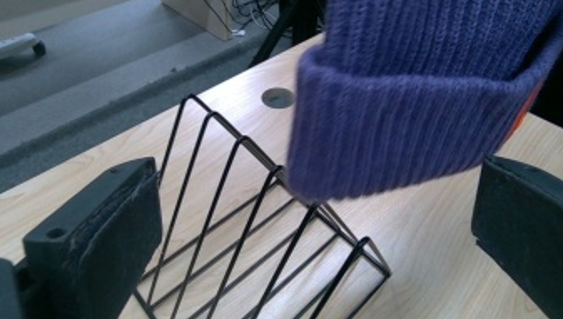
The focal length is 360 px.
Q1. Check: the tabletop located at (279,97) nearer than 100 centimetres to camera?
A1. yes

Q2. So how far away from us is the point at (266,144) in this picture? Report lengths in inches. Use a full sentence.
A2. The point at (266,144) is at a depth of 18.4 inches.

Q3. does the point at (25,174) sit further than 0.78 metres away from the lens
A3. yes

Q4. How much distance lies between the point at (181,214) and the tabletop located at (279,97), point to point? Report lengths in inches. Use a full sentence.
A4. The 3D distance between the point at (181,214) and the tabletop located at (279,97) comes to 9.1 inches.

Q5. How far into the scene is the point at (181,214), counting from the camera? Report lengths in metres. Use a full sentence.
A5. From the lens, the point at (181,214) is about 0.391 metres away.

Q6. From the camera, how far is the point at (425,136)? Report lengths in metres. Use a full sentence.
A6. From the viewpoint of this photo, the point at (425,136) is 0.142 metres away.

